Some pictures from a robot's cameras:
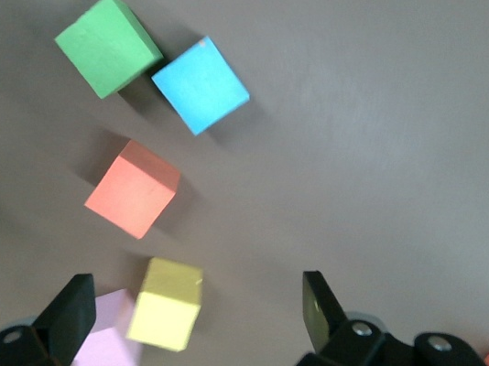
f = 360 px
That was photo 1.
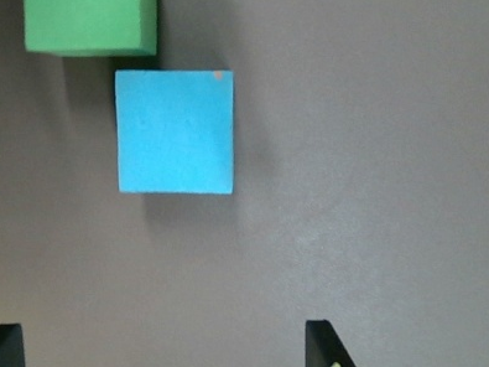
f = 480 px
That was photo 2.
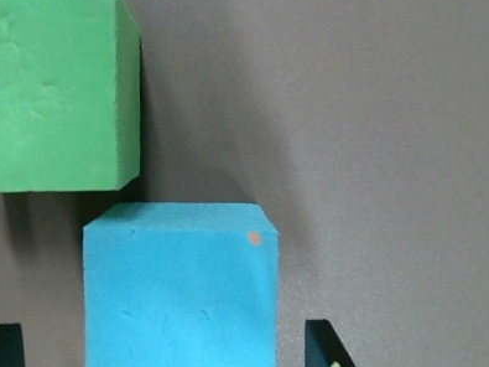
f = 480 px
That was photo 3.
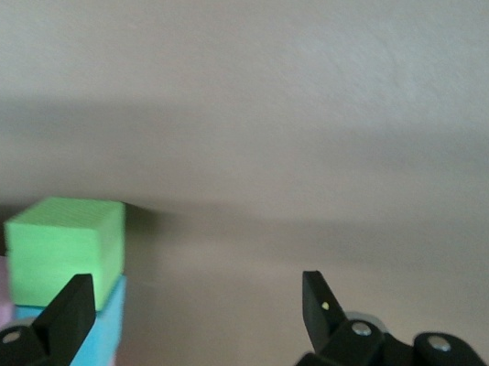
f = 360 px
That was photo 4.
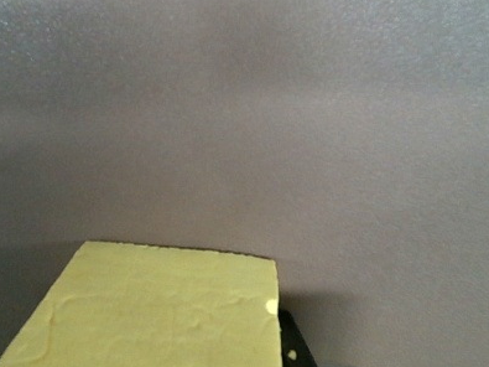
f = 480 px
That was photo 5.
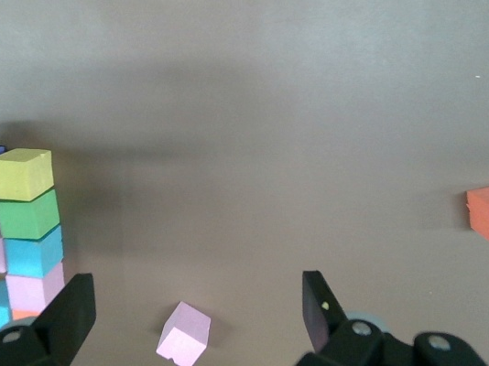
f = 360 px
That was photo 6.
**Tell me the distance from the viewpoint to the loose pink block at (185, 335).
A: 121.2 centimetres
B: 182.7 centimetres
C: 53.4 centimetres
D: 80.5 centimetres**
C

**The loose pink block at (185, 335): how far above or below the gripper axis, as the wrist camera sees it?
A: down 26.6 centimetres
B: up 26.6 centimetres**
A

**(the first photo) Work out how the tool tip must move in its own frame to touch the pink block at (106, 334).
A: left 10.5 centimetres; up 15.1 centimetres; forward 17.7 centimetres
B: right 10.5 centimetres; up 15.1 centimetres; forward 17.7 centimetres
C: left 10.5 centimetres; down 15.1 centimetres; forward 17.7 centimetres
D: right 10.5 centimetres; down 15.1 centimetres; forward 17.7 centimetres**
C

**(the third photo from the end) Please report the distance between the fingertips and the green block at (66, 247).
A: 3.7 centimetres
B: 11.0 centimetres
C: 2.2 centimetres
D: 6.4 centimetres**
B

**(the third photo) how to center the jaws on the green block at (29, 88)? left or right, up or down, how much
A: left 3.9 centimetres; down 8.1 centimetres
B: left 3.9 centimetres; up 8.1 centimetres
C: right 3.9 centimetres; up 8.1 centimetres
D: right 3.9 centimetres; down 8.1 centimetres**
B

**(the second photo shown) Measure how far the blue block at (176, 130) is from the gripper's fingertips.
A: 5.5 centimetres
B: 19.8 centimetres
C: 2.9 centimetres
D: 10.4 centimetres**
D

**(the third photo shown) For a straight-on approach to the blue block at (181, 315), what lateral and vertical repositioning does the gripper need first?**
right 0.6 centimetres; up 1.4 centimetres

